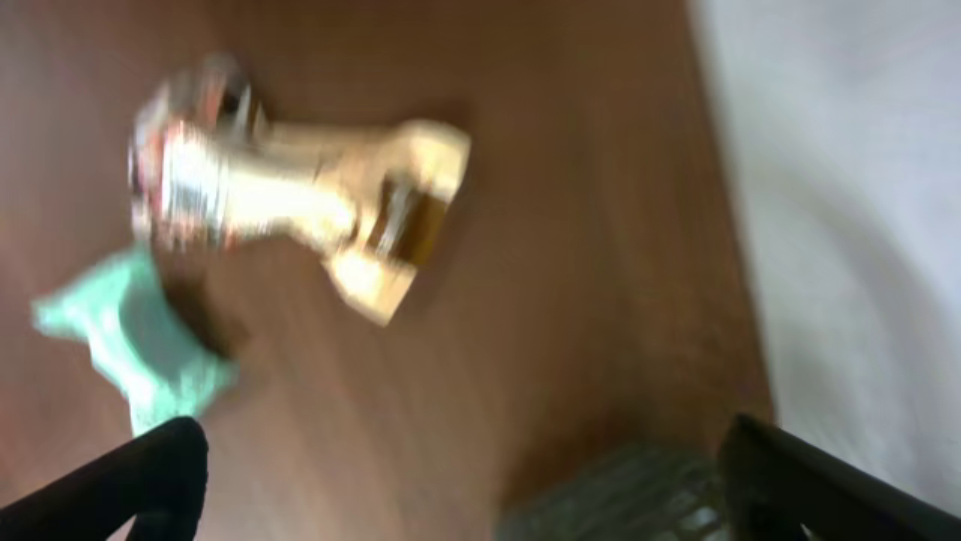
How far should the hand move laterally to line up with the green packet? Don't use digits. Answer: left two hundred thirty-six millimetres
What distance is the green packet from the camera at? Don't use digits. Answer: three hundred six millimetres
